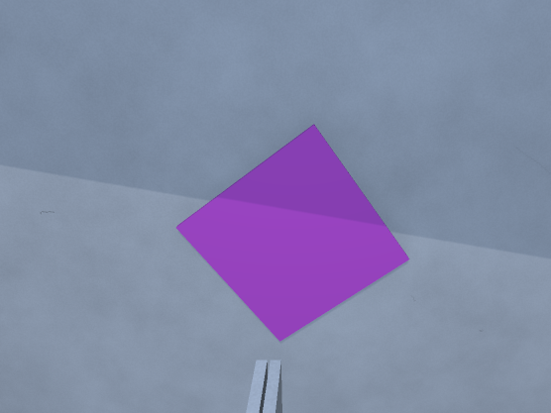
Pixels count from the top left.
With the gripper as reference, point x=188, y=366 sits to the left.
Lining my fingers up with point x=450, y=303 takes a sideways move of 91mm right.
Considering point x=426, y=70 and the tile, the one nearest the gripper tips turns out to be the tile.
